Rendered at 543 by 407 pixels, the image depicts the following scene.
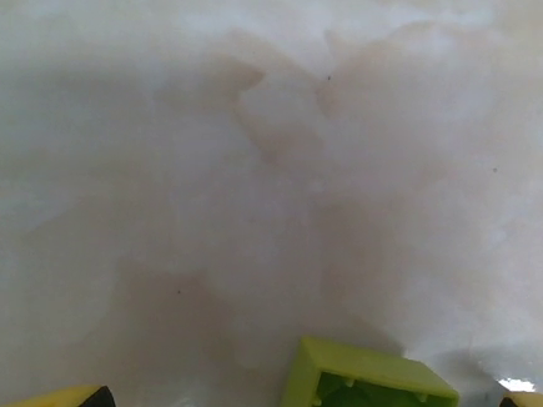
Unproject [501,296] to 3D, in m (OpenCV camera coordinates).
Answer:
(0.059, 0.024, 0.122)

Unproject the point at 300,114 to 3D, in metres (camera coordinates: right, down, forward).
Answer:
(0.007, -0.020, 0.113)

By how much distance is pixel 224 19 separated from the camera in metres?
0.111

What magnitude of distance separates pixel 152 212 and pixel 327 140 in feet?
0.140

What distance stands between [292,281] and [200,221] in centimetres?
2.6

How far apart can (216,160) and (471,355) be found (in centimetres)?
8.1

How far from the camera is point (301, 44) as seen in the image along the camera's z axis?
0.370 ft

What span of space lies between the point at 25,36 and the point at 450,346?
0.120 m

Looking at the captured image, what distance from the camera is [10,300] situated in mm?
108

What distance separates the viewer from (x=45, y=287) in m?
0.109

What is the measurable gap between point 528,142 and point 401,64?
3.9cm

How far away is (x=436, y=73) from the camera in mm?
117

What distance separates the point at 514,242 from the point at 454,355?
0.033 m

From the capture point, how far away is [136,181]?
0.361ft

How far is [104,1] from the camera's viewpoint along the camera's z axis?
0.353 feet

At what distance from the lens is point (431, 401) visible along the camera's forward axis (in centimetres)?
10.2

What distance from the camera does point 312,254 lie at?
11.5 cm

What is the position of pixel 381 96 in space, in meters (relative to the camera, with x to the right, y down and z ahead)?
(0.026, -0.025, 0.115)
